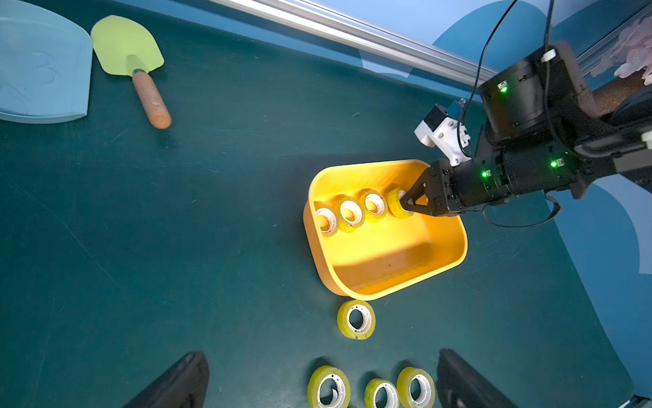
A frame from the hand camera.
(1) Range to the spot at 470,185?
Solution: roughly 0.286 m
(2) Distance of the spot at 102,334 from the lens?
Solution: roughly 0.211 m
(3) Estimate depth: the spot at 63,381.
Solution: roughly 0.191 m
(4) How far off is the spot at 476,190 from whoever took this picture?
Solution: roughly 0.280 m
